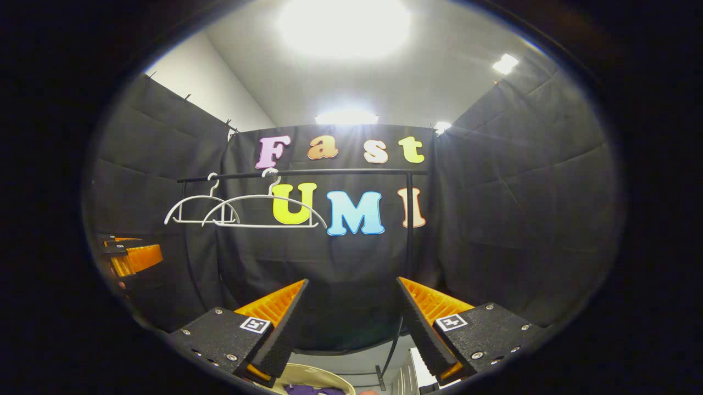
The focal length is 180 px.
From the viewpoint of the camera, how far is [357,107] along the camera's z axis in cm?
245.3

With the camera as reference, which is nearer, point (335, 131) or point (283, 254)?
point (283, 254)

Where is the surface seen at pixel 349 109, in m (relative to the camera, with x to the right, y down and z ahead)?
(-0.048, -1.702, 2.514)

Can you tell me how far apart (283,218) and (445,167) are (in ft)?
3.752

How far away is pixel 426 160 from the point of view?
1.202m

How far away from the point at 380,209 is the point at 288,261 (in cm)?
67.1

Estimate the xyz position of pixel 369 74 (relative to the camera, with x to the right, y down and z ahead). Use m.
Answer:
(0.216, -1.846, 1.694)

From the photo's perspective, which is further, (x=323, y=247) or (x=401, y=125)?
(x=401, y=125)

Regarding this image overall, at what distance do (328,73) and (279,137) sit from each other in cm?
135.2

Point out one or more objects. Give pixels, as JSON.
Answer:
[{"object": "purple clothes", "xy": [307, 390]}]

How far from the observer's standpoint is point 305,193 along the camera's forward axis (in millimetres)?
1103

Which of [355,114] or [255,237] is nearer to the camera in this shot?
[255,237]

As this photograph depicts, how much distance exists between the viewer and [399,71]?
1.560m

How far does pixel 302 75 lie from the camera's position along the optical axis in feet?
5.436

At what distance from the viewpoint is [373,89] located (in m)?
2.014

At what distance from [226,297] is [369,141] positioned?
1697 mm

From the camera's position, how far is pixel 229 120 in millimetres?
1256

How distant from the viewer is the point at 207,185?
967mm
